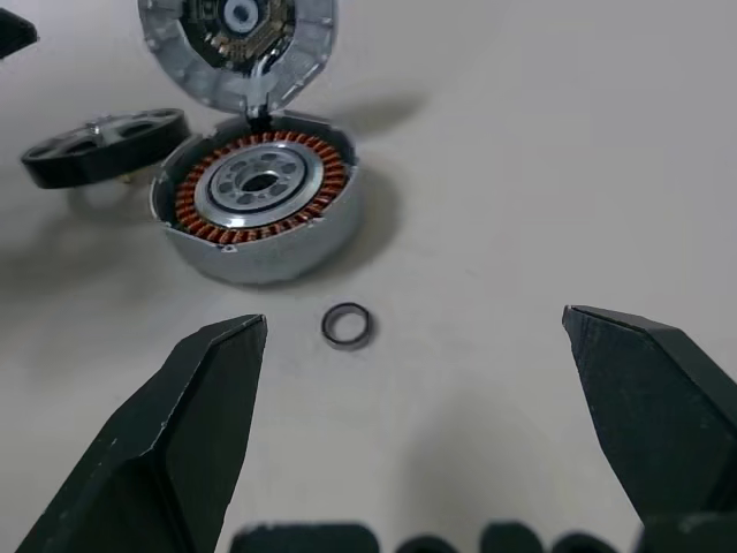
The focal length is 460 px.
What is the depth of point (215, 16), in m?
0.21
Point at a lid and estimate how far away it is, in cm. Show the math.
Pixel: (242, 57)
Edge pixels: (157, 57), (328, 57)
Span in pixels = 328 - 157 = 171 px
True span ~ 8.1 cm
Distance = focal length * true span / span in pixels = 460 * 8.1 / 171 = 21.8 cm
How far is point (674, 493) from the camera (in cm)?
6.8
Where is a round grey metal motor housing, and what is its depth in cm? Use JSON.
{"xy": [280, 258], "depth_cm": 18.2}
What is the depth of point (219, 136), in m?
0.22
